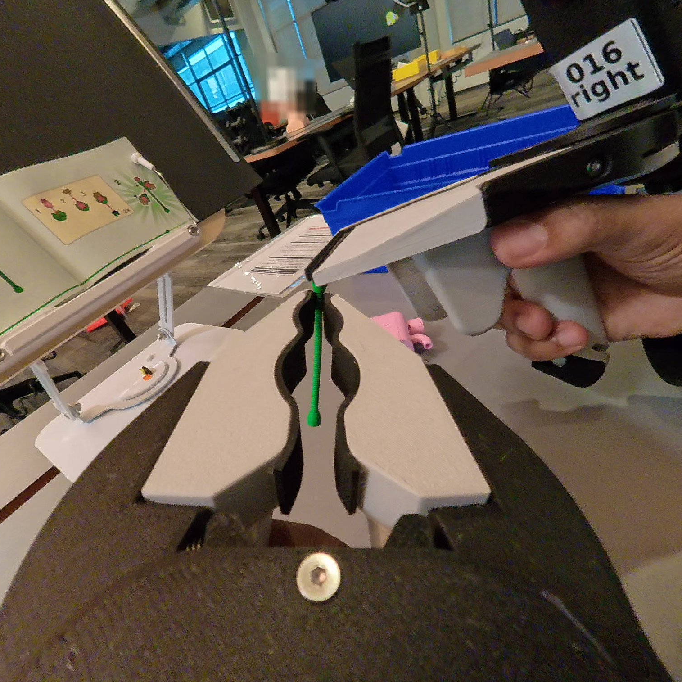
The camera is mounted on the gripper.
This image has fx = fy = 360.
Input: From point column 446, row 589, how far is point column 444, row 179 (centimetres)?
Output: Roughly 56.7 centimetres.
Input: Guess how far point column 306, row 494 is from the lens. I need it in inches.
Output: Roughly 9.6 inches.
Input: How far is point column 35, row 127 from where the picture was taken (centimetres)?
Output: Roughly 29.1 centimetres.
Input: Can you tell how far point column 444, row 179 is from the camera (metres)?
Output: Roughly 0.531 metres.
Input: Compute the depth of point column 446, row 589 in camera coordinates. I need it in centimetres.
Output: Roughly 5.1 centimetres.
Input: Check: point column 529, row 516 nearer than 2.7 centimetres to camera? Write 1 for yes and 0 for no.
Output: 0
